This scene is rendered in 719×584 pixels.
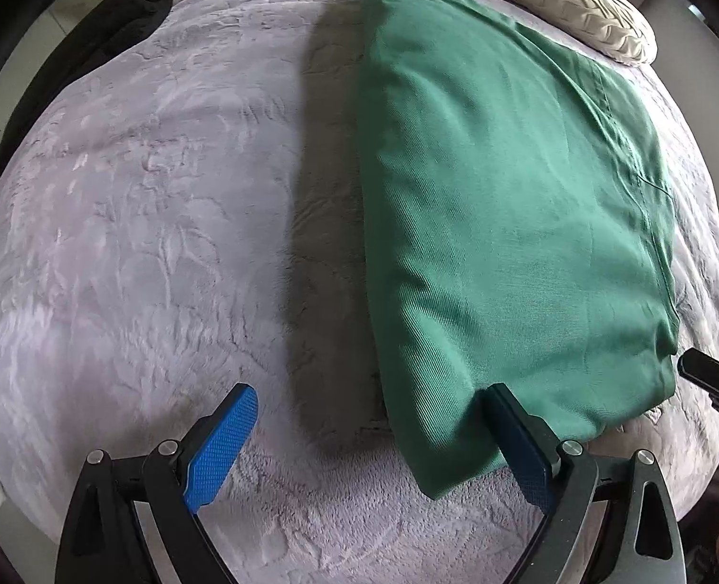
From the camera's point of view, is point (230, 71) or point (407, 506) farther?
point (230, 71)

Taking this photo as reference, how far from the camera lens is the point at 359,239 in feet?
0.653

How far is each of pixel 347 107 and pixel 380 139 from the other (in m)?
0.096

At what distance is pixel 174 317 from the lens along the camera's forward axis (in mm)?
189

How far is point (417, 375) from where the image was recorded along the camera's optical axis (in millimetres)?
120

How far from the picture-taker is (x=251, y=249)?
0.199 meters

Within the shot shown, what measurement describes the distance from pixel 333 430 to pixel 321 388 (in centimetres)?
2.8

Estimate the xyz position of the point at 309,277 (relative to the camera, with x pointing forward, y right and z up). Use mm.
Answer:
(195, -34, 10)

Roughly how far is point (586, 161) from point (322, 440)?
0.280 m

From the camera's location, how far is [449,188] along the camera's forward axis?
13.8 cm

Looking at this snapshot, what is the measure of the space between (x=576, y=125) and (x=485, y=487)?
0.946ft

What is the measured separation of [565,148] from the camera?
162mm

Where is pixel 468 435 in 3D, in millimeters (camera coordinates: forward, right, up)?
(113, 48, -64)

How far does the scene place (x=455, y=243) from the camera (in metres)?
0.136

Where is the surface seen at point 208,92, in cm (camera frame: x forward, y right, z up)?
(21.3, -14.9, 19.8)

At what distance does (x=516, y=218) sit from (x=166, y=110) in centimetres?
32.7

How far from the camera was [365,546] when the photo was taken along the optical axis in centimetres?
14.4

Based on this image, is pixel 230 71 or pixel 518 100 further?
pixel 230 71

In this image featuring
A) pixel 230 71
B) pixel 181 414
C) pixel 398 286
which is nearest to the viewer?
pixel 398 286

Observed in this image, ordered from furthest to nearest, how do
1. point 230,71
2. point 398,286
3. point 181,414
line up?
point 230,71, point 181,414, point 398,286

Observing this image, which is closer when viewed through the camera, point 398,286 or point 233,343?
point 398,286

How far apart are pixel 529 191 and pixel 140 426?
12.60 inches

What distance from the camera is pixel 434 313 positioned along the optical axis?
0.130 m
